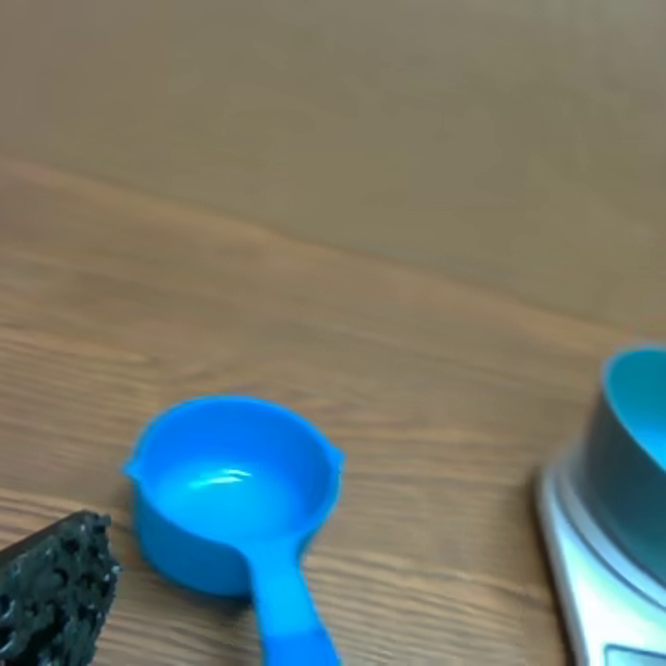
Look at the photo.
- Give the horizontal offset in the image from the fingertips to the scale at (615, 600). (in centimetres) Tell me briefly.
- 10.4 cm right.
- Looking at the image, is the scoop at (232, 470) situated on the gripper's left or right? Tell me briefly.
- Hmm, left.
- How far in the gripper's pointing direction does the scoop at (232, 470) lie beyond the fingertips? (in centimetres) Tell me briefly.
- About 17.2 cm.
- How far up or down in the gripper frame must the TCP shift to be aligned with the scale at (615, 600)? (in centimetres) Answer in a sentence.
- You need 18.1 cm down.
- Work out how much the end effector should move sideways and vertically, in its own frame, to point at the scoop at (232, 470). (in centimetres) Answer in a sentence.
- Move the gripper 8.9 cm left and 12.4 cm down.
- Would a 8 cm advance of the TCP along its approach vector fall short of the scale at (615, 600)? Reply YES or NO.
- YES
